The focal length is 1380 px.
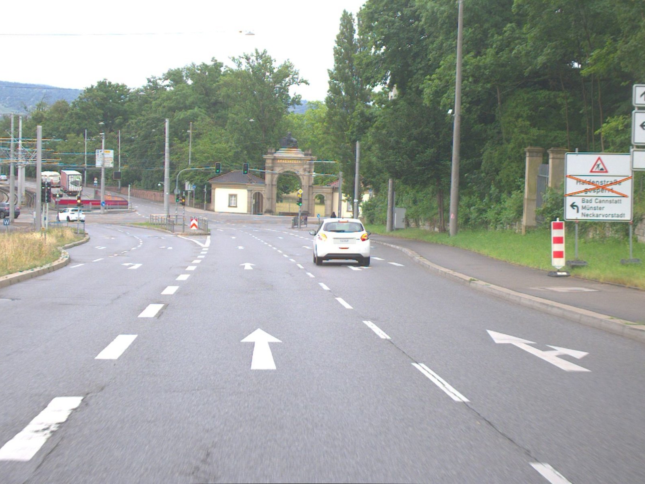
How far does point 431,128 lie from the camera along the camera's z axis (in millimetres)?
78585

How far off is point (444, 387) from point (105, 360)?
386 cm

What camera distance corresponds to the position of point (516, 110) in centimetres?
7263

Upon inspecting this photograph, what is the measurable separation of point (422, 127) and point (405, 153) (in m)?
1.74

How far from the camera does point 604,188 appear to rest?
108 ft

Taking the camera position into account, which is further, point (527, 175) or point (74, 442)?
point (527, 175)

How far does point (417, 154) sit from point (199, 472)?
70138 mm

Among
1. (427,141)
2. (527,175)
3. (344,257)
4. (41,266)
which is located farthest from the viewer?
(427,141)

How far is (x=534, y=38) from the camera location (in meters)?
67.9

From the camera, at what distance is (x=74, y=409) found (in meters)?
11.0

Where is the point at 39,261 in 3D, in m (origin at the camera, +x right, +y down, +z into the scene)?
(-7.65, 0.53, 37.18)

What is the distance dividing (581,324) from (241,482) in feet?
43.6

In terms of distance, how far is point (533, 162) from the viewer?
70.1m

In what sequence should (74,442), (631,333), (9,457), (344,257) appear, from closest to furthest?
(9,457) < (74,442) < (631,333) < (344,257)

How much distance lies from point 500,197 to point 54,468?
202 feet

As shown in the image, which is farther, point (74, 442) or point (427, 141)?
point (427, 141)

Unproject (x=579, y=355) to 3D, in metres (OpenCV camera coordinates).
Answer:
(2.92, 1.28, 15.73)

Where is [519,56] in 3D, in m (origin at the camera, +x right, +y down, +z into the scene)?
(9.83, -9.18, 69.16)

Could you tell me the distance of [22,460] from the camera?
28.2 ft

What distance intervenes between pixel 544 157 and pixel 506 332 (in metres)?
41.6

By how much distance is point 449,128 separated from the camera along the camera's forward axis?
259 ft

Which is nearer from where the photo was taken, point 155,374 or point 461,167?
point 155,374

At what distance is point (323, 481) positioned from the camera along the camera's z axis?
8.09m
